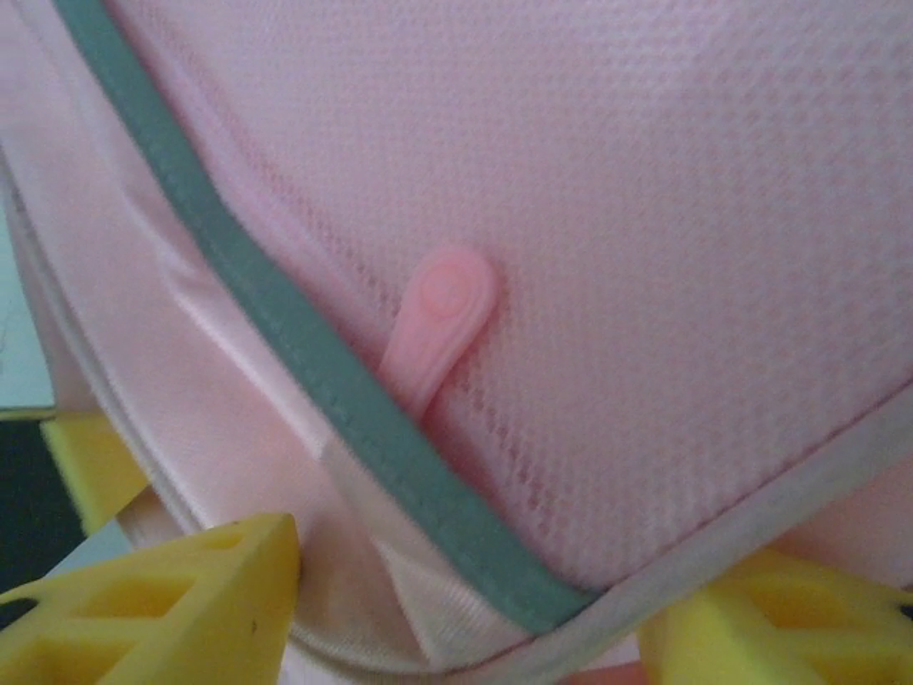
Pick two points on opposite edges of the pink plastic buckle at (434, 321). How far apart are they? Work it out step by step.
True size ~ 2.3 cm
Endpoints: (391, 392), (477, 254)
Size in pixels = sqrt((477 - 391)**2 + (392 - 254)**2) = 163 px
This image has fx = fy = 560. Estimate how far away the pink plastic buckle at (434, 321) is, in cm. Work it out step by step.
Depth = focal length * true size / size in pixels = 560 * 2.3 / 163 = 7.9 cm
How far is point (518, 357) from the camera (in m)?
0.073
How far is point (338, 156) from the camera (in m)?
0.082
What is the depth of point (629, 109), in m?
0.063
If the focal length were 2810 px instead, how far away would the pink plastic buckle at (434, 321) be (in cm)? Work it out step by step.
Depth = focal length * true size / size in pixels = 2810 * 2.3 / 163 = 39.7 cm
